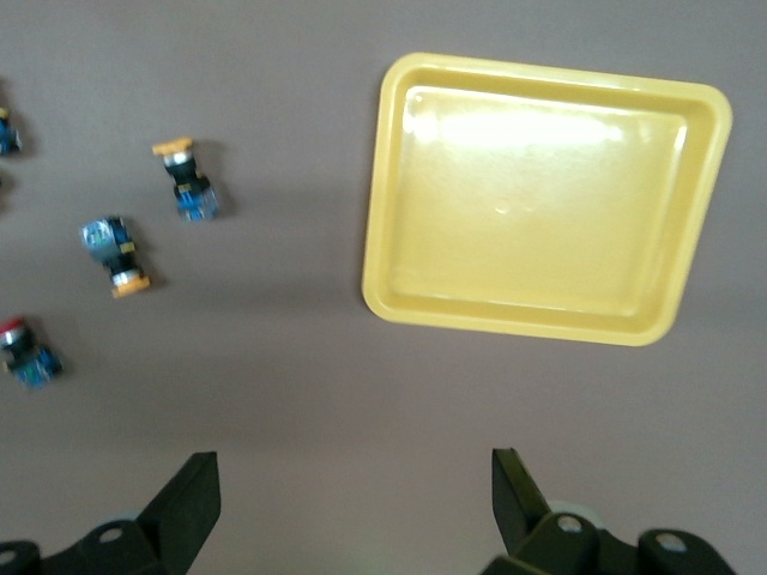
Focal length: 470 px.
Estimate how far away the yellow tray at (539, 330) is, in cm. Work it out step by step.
Physical size ≈ 33.8 cm
Edge pixels: (370, 183), (704, 221)
Apparent size = sqrt((704 - 370)^2 + (221 - 183)^2) = 336 px
Depth = focal length * physical size / apparent size = 470 * 33.8 / 336 = 47.3 cm
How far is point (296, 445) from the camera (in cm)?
56.8
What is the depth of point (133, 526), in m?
0.107
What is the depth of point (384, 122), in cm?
44.1
